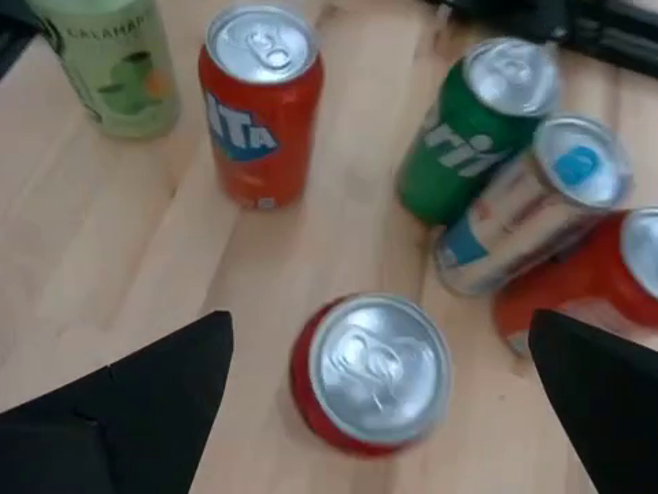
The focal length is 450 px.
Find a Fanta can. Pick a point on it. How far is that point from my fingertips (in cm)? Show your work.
Where the fingertips would meet: at (388, 325), depth ≈ 10.9 cm
Fanta can: at (259, 103), depth ≈ 21.4 cm
Ahead = object depth - fingertip depth = 21.4 - 10.9 = 10.5 cm
Right of the fingertips ≈ -5.2 cm
Down from the fingertips ≈ -8.9 cm
Straight-line distance = √(ahead² + right² + down²) = √(10.5² + (-5.2)² + (-8.9)²) = 14.7 cm
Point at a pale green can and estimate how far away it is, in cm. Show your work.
Position in the image: (115, 62)
Edges: (66, 73), (167, 52)
Span in the image = √((167 - 66)² + (73 - 52)²) = 103 px
Physical span ≈ 5.9 cm
Distance = focal length × physical span / span in the image = 450 × 5.9 / 103 = 25.8 cm
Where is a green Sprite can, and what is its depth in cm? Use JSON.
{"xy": [479, 117], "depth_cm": 23.2}
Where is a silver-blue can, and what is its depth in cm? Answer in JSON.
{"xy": [533, 206], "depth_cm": 21.7}
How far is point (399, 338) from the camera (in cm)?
16.9
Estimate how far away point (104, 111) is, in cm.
28.4
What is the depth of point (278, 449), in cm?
25.8
